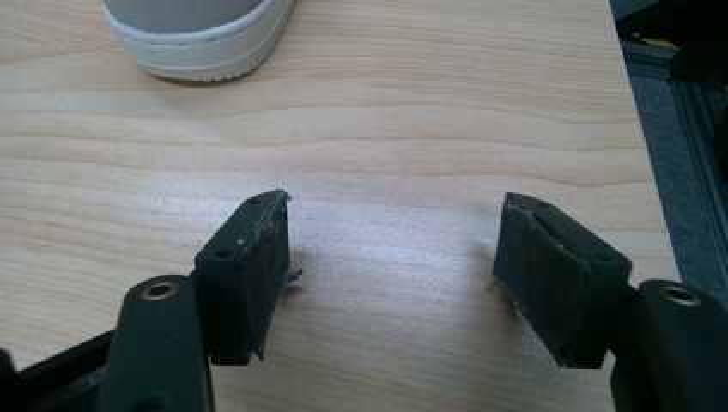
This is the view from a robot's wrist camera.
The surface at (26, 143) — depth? 0.127 m
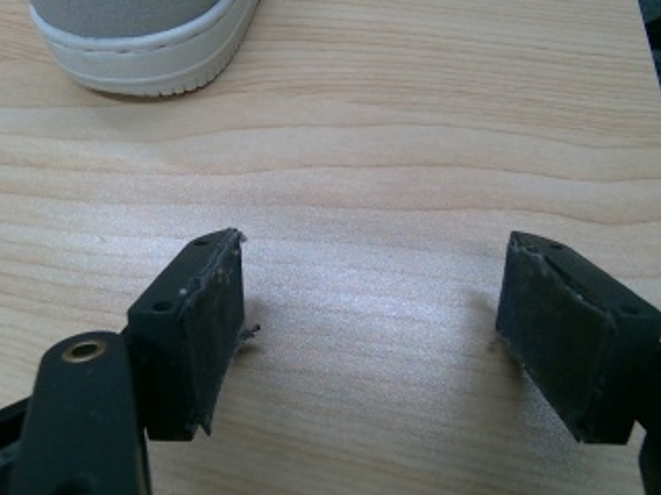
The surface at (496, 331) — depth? 0.103 m
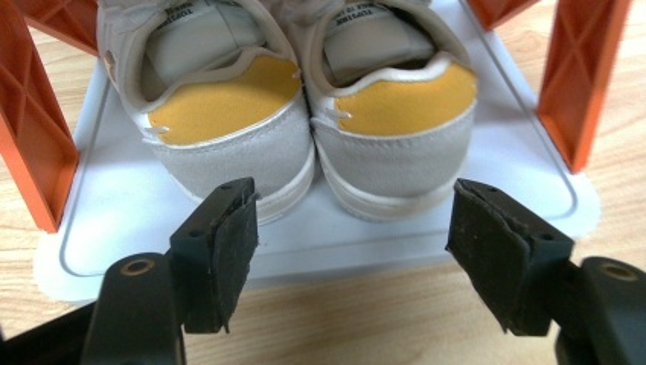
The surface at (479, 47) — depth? 0.201 m
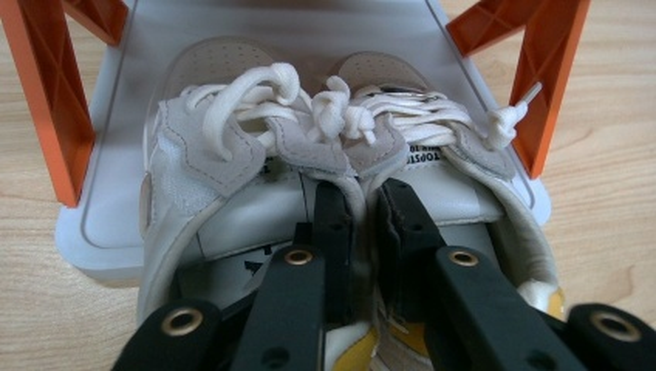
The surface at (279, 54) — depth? 0.221 m
